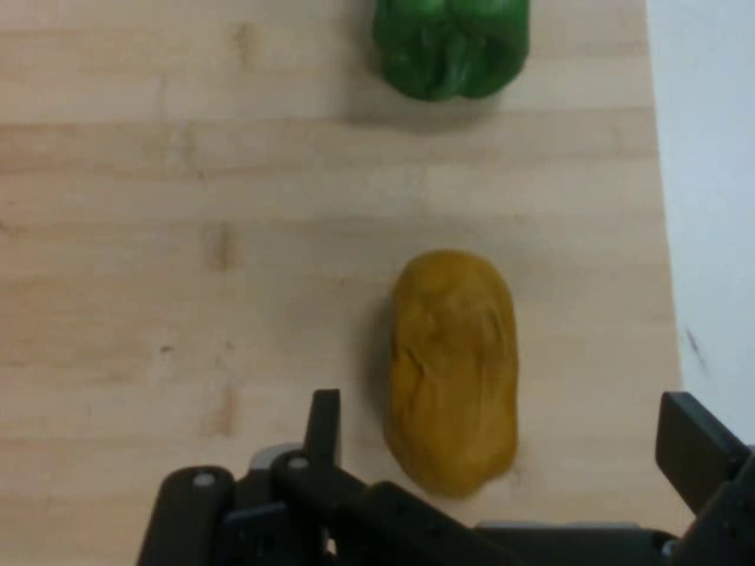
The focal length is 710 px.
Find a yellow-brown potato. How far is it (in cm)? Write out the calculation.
Pixel: (454, 367)
Edge pixels: (450, 497), (454, 250)
Span in the image = sqrt((454 - 450)^2 + (497 - 250)^2) = 247 px
Real span: about 9.2 cm
Distance = focal length * real span / span in the image = 710 * 9.2 / 247 = 26.4 cm
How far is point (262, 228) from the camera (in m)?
0.321
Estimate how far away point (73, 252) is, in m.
0.322
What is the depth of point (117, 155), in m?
0.328
